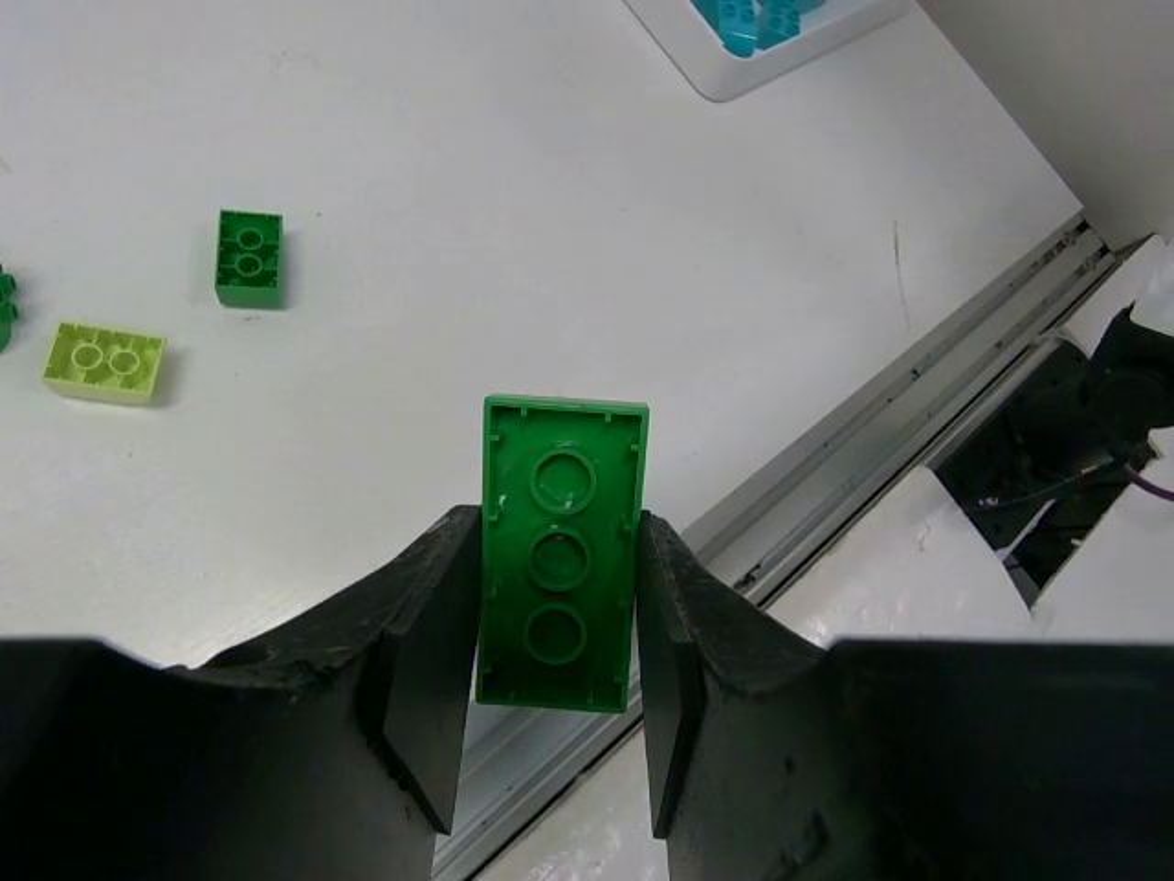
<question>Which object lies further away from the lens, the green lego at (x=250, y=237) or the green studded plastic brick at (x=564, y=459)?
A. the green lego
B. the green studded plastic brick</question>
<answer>A</answer>
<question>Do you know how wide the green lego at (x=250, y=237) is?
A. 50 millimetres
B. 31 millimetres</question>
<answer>B</answer>
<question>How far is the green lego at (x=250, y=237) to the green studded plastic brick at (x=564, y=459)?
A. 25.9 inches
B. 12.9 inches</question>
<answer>B</answer>
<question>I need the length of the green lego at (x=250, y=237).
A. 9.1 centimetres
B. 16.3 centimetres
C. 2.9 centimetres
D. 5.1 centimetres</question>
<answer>D</answer>
